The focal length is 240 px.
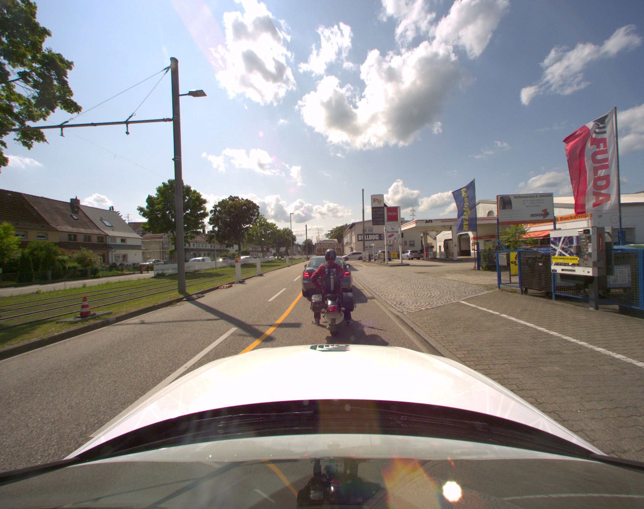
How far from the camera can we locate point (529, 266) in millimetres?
7045

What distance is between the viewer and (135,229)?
50.0 metres

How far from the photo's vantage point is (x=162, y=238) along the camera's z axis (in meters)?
48.5

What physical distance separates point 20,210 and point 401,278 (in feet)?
142

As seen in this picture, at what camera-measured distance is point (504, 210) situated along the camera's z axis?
324 inches

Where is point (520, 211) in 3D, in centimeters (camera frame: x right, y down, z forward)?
(665, -141, 825)

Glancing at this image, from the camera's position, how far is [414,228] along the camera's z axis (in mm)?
31792

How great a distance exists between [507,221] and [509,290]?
232cm

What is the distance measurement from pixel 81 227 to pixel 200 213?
2264 centimetres

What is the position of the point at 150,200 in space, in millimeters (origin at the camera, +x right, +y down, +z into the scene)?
(-17279, -5111, 23628)

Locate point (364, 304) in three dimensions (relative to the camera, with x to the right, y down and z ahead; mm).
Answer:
(1153, 1548, 7298)

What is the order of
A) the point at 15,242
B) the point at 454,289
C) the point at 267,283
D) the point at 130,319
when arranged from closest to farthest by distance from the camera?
the point at 130,319
the point at 454,289
the point at 267,283
the point at 15,242

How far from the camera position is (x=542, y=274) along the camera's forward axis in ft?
21.8

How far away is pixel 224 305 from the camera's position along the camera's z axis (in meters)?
7.70

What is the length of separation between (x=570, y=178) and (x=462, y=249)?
36.3 metres

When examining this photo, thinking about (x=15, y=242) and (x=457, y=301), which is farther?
(x=15, y=242)

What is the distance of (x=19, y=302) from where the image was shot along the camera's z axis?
10071 mm

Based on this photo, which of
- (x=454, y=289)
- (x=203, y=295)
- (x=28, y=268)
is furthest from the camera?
(x=28, y=268)

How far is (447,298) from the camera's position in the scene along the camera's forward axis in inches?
286

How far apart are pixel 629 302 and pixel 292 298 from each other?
8.06 metres

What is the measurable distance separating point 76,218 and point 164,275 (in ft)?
84.9

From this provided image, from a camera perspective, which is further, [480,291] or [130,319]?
[480,291]

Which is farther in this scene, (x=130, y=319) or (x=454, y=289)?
(x=454, y=289)
